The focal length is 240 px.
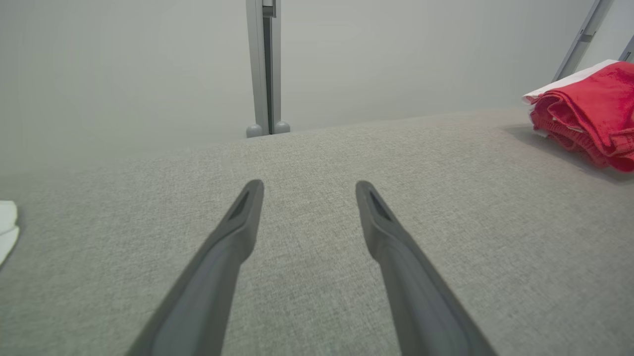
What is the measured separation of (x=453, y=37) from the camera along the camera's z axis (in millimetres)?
638

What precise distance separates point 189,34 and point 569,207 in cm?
59.0

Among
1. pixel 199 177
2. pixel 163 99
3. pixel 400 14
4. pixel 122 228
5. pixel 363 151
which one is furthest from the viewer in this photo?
pixel 400 14

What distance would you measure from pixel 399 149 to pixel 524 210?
0.407 ft

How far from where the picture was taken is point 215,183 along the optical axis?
211mm

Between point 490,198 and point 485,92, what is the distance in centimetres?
77.0

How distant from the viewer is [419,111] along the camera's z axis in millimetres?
747

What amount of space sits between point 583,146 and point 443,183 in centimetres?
21.5

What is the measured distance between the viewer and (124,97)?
0.461m

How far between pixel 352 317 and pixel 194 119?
0.535 meters

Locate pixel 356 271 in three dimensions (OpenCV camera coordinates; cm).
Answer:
(2.4, 5.9, 14.4)

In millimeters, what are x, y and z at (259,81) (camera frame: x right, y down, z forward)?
(-127, -201, 540)

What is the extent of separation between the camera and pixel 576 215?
0.191 metres

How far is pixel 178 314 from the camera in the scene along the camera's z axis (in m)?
0.054

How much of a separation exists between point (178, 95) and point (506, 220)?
0.565 m

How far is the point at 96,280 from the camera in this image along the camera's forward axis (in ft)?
0.436

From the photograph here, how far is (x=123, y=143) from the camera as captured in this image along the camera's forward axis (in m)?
0.507

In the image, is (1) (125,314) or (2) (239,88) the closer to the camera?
(1) (125,314)

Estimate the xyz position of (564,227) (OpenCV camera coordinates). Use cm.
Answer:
(19.2, 4.3, 17.8)

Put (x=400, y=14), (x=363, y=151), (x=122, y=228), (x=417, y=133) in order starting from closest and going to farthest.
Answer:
(x=122, y=228) → (x=363, y=151) → (x=417, y=133) → (x=400, y=14)

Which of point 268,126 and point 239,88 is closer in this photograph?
point 239,88

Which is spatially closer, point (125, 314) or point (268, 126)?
point (125, 314)

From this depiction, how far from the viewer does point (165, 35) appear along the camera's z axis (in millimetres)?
431
